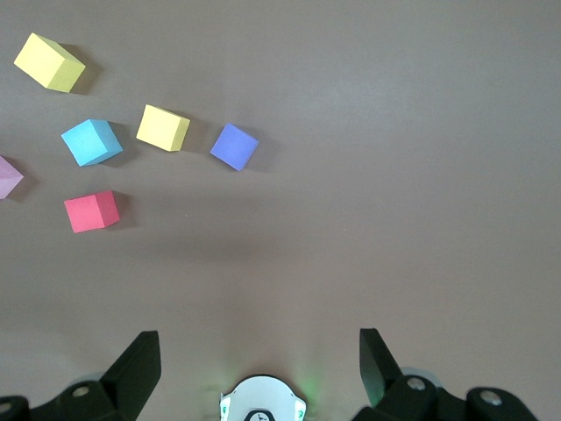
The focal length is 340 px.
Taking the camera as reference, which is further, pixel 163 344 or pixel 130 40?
pixel 163 344

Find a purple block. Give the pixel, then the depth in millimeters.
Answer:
(234,146), 575 millimeters

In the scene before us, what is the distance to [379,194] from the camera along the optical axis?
64.7 centimetres

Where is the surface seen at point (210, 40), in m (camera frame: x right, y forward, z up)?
(-0.127, 0.595, 0.302)

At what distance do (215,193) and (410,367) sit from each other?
1.828 feet

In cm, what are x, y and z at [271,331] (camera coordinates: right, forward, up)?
(-2.4, 71.5, -25.3)

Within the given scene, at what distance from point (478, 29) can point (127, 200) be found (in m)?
0.709

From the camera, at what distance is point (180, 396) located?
2.479 feet

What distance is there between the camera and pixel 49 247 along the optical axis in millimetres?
681

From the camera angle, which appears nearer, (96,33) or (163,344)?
(96,33)

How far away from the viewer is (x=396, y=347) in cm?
71.7

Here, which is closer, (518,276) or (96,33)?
(96,33)

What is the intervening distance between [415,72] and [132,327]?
2.470 ft

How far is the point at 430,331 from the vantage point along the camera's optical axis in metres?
0.707

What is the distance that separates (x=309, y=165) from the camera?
0.638 meters

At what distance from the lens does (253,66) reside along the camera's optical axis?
602 millimetres

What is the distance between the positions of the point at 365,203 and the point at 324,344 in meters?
0.314

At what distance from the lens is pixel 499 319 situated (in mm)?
697
